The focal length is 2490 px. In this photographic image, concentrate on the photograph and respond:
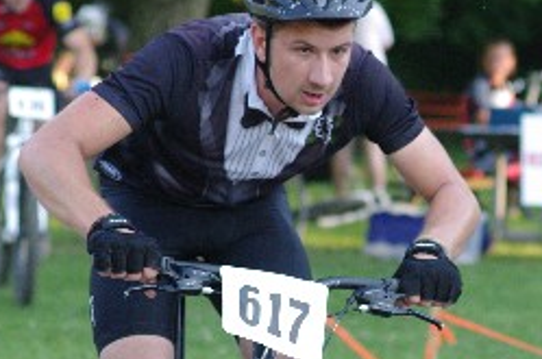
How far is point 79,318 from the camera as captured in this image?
44.8ft

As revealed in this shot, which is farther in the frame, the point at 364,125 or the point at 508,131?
the point at 508,131

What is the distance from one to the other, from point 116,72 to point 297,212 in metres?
15.7

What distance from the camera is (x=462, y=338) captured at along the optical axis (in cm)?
1323

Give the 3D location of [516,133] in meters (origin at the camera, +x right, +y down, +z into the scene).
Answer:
(1.79, -0.33, 18.11)

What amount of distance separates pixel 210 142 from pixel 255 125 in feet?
0.38

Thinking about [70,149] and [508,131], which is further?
[508,131]

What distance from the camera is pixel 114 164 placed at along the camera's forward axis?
5.85 m

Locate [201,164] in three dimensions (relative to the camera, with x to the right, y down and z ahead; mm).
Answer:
(-157, -34, 5619)

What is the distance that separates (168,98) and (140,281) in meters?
0.55

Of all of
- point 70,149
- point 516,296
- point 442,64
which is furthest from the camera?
point 442,64

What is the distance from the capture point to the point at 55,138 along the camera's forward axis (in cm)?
533

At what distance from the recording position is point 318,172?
25.4m

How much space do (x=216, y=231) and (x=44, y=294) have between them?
911cm

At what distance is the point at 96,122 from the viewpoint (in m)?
5.33

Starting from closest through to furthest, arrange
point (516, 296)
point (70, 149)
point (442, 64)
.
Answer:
point (70, 149) → point (516, 296) → point (442, 64)

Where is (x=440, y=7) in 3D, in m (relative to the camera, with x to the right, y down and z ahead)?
(2.82, -2.86, 41.27)

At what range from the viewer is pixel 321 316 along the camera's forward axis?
16.1ft

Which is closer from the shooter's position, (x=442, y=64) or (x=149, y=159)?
(x=149, y=159)

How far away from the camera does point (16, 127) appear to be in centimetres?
1423

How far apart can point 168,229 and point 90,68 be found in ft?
29.8

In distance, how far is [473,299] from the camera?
15.2 meters

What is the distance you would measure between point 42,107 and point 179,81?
843 centimetres
